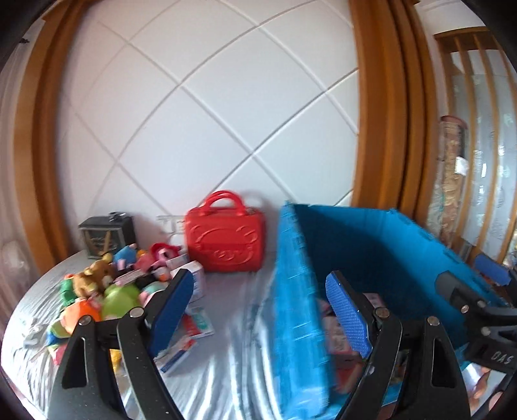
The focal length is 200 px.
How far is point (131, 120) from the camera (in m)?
0.64
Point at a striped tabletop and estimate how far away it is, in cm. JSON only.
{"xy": [226, 371], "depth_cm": 35.8}
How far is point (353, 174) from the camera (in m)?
0.82
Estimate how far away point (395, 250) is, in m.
0.53
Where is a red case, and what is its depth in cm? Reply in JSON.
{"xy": [224, 241], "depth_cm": 68.1}
